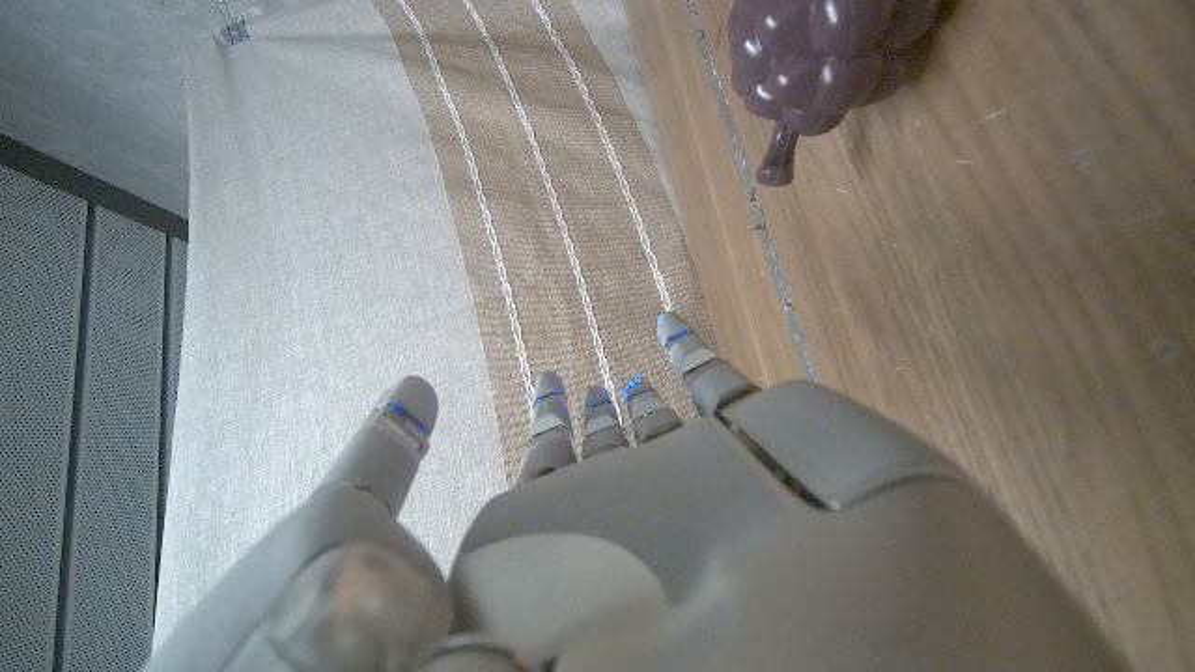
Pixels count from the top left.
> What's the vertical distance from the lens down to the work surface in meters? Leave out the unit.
0.12
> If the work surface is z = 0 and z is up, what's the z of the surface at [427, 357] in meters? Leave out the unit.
0.40
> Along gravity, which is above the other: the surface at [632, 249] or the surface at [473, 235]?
surface at [473, 235]
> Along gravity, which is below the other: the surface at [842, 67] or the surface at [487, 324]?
surface at [842, 67]
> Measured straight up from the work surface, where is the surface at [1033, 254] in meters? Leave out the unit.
0.00
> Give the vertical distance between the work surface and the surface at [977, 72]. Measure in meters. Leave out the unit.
0.00
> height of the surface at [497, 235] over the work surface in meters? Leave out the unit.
0.27
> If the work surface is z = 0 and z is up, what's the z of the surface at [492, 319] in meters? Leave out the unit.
0.29
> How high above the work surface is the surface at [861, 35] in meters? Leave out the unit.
0.03
